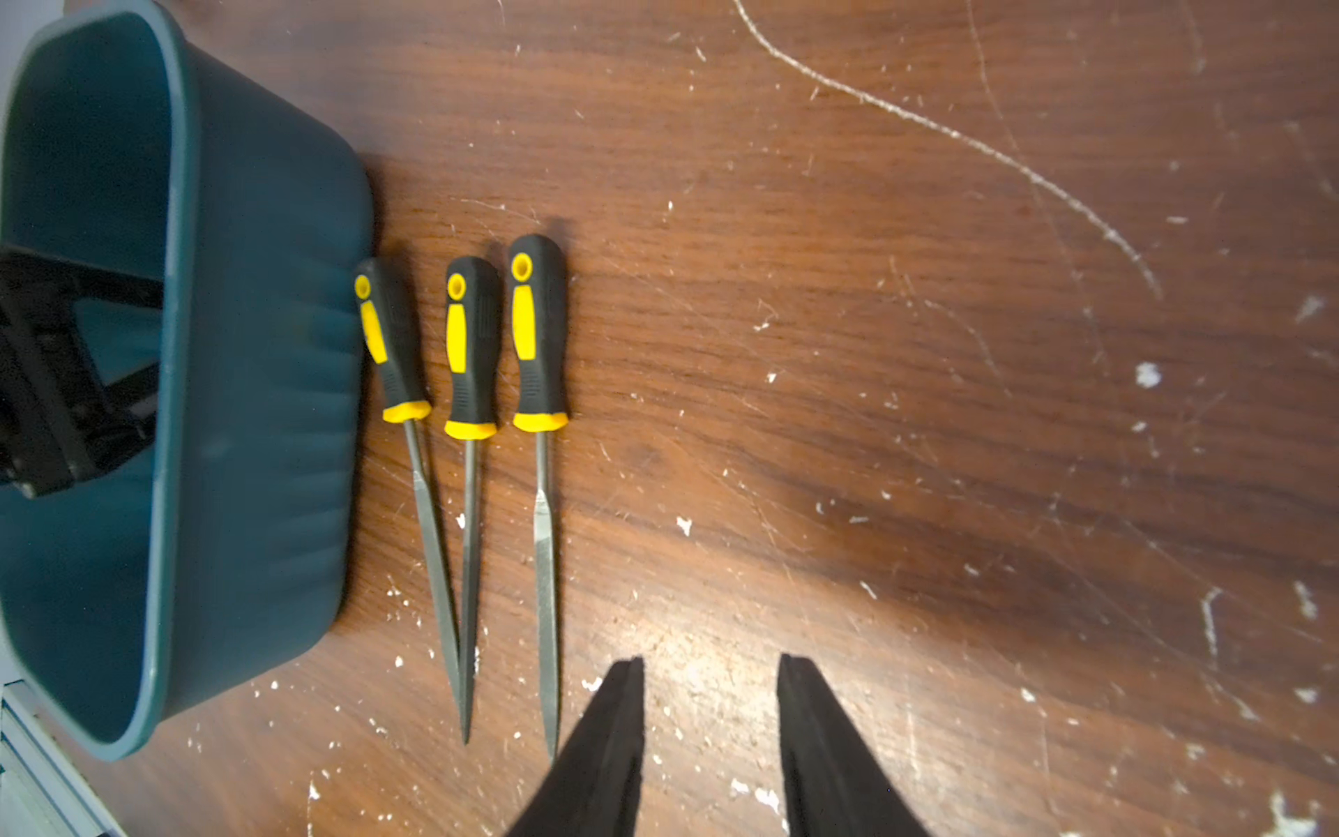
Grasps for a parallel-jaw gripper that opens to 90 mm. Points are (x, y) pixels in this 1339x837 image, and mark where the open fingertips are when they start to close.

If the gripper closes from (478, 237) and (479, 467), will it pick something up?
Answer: Yes

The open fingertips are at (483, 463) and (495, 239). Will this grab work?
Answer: Yes

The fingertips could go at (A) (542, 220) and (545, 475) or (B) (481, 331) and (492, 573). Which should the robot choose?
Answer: A

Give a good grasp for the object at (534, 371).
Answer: [[537, 220], [552, 476]]

